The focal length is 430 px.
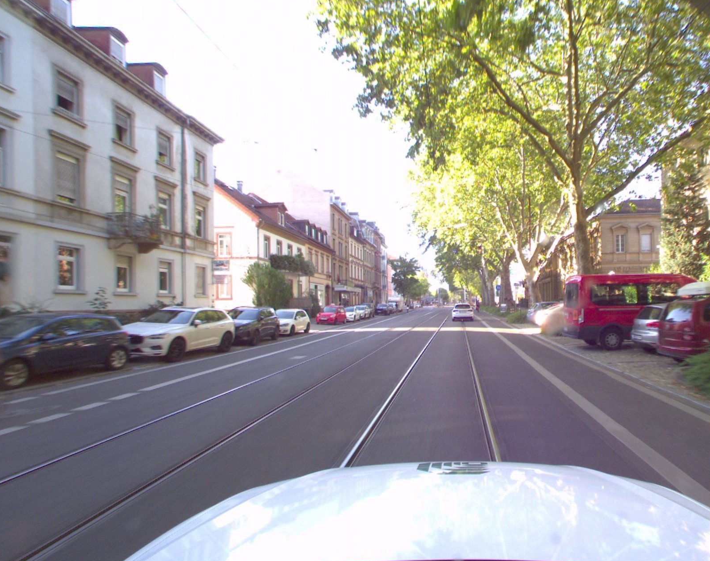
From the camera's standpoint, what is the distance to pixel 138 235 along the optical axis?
24026 mm

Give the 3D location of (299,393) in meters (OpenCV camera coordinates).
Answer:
(-0.88, 1.95, 7.81)

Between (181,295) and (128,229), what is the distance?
603 centimetres

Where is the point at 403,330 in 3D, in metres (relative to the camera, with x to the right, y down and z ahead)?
(2.83, 2.74, 23.60)

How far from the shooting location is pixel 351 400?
6.88 metres

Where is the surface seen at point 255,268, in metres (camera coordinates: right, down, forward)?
(-7.29, -0.89, 36.10)

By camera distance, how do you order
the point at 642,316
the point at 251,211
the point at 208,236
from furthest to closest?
the point at 251,211
the point at 208,236
the point at 642,316

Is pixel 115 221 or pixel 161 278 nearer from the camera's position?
pixel 115 221

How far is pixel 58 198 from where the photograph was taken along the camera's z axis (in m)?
20.5

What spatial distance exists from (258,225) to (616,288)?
28.7 m

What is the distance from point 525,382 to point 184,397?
6084 millimetres

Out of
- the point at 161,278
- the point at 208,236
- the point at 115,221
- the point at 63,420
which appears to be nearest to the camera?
the point at 63,420

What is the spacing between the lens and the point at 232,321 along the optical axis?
1796 centimetres

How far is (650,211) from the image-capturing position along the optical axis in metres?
40.0

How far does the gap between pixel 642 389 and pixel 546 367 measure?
9.23ft

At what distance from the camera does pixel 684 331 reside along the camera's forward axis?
829 cm

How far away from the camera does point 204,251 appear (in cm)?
2911

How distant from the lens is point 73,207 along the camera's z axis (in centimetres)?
2033

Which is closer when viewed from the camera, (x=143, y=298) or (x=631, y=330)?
(x=631, y=330)

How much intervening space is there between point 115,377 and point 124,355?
4.18 feet

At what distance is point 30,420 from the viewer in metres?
7.32

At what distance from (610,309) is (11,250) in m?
20.5

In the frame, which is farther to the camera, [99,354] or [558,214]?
[558,214]
